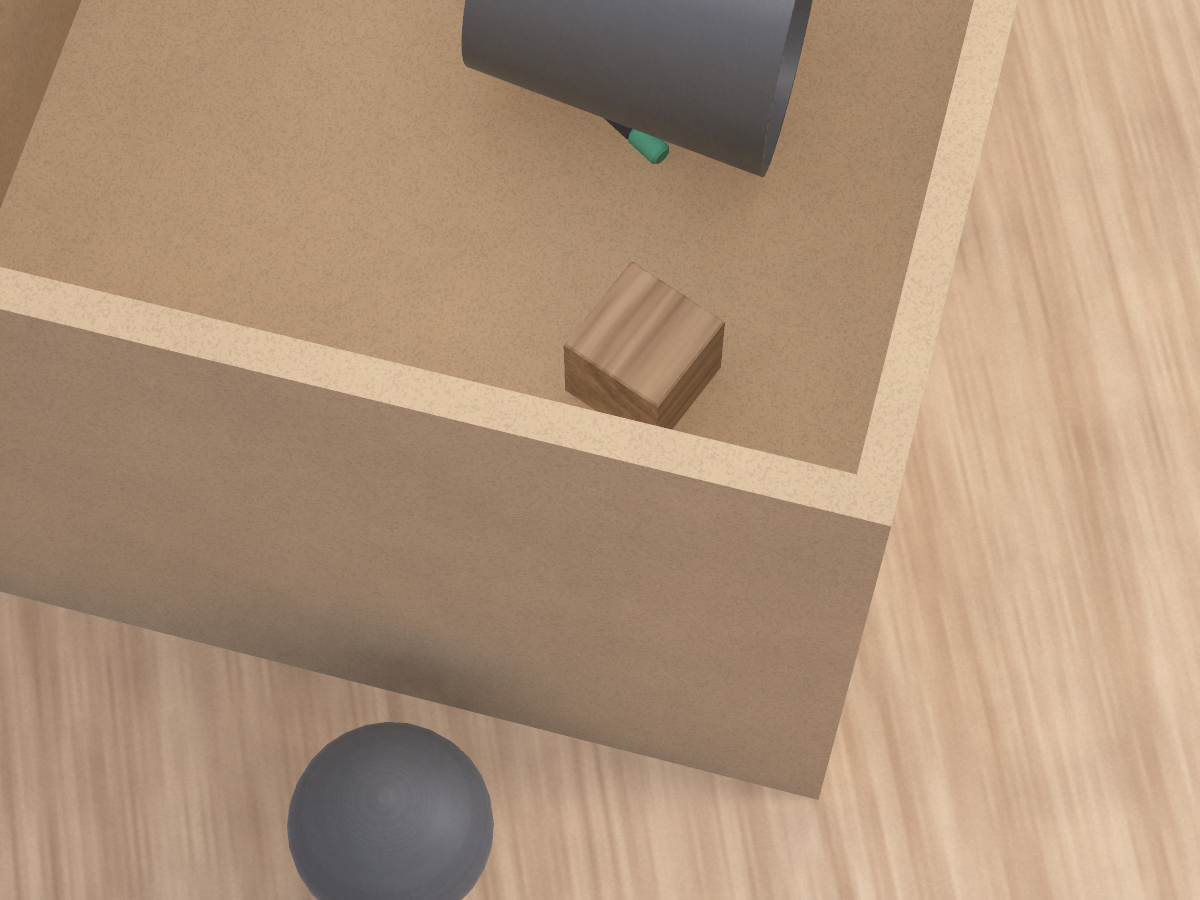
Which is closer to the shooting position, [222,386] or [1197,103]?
[222,386]

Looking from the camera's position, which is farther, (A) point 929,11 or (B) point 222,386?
(A) point 929,11

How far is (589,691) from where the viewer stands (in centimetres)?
75.7

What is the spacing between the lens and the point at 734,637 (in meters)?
0.684

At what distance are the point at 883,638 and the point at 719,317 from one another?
0.370 feet

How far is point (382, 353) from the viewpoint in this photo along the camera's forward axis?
846 millimetres

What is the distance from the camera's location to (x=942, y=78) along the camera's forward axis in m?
0.882

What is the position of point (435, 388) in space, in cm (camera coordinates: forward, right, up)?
(60.4, -3.6, 1.3)

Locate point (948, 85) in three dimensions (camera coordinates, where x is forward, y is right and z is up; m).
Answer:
(0.881, 0.111, 0.116)

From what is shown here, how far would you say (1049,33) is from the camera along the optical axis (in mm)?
892

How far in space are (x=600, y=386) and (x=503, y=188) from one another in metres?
0.086

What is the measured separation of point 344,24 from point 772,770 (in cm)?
28.4

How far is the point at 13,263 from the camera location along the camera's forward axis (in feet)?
2.814

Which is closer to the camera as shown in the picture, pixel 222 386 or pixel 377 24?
pixel 222 386

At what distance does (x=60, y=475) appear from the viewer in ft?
2.318

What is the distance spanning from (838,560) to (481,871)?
188 mm

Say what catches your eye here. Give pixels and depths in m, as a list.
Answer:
- cube [643,351]: 0.809 m

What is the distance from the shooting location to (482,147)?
2.864 ft
